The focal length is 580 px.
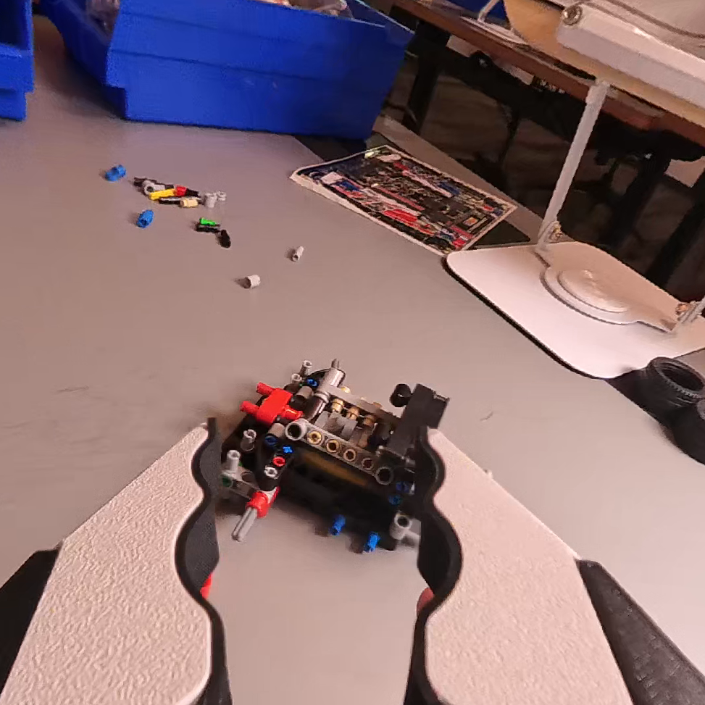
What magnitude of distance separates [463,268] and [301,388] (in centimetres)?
26.5

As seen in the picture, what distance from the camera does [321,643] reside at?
0.194 m

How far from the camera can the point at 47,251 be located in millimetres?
353

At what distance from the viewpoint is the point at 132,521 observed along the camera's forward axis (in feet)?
0.306

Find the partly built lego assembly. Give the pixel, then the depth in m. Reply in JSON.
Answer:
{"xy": [337, 451], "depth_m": 0.235}

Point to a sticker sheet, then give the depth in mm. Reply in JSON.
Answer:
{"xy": [404, 198], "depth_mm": 596}

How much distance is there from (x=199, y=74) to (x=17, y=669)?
570 mm

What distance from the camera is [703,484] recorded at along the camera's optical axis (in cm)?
35.0

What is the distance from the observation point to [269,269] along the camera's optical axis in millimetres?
412

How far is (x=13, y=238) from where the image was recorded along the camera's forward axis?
35.3cm

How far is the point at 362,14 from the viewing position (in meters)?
0.694

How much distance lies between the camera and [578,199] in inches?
126.34

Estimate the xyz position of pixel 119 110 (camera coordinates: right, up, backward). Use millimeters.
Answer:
(-208, 203, -567)

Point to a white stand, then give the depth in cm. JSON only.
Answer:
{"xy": [585, 293], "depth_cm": 50.4}

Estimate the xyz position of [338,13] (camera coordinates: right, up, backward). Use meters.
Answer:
(-0.018, 0.308, -0.643)
